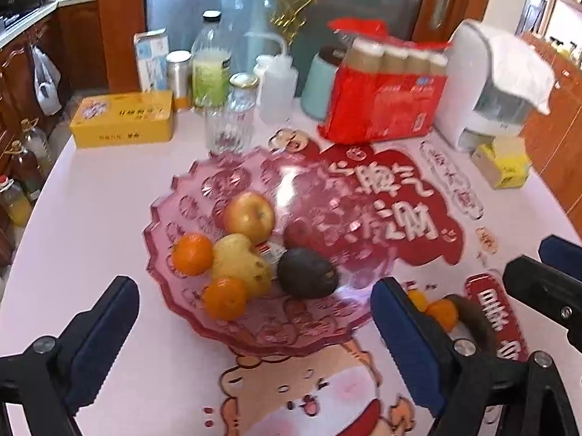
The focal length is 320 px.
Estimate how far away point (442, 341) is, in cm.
7.0
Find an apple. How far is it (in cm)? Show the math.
Position in the image: (249, 213)
Opposite edges: (226, 205), (273, 228)
Span in the image = √((273 − 226)² + (228 − 205)²) = 52 px
True span ≈ 6.1 cm
Depth = focal length × true span / span in the image = 320 × 6.1 / 52 = 37.5 cm
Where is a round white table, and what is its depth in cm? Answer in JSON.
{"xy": [90, 207], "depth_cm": 41.5}
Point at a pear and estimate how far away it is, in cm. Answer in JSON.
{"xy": [243, 263], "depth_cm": 30.4}
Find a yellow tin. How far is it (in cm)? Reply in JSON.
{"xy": [123, 118], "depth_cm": 49.0}
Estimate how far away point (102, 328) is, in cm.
8.1
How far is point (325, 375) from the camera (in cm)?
28.9
